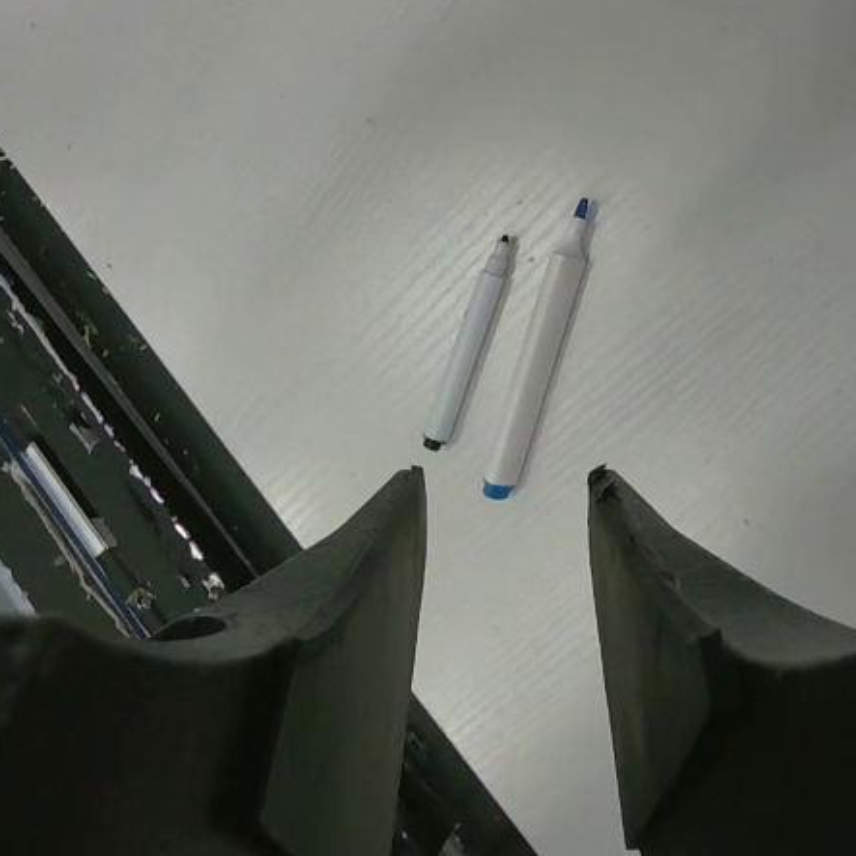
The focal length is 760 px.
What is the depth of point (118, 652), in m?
0.04
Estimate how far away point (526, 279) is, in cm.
27.1
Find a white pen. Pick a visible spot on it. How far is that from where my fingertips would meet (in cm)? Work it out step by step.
Where the fingertips would meet: pixel (506, 480), depth ≈ 14.9 cm
White pen: pixel (565, 267), depth ≈ 26.0 cm
Forward = object depth - fingertip depth = 26.0 - 14.9 = 11.1 cm
Right of the fingertips ≈ 1.9 cm
Down from the fingertips ≈ -6.0 cm
Total distance = √(forward² + right² + down²) = √(11.1² + 1.9² + (-6.0)²) = 12.8 cm
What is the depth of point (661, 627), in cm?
7.7
